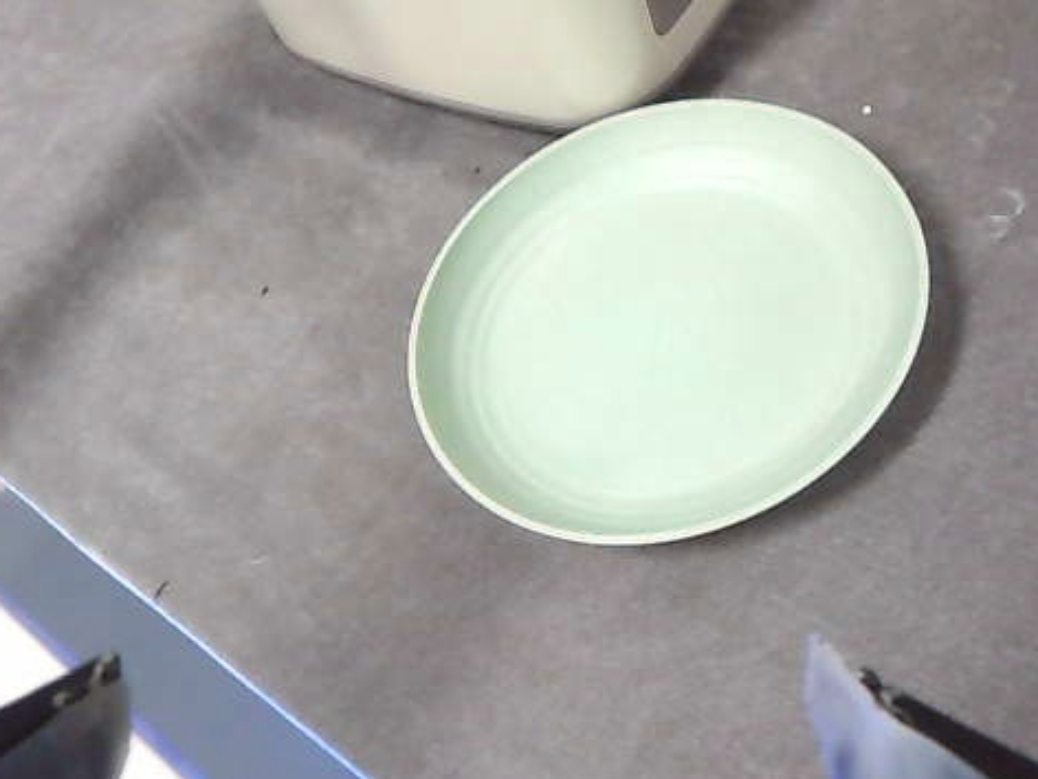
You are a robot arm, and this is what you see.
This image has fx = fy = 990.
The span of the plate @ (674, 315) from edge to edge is 8 inches.
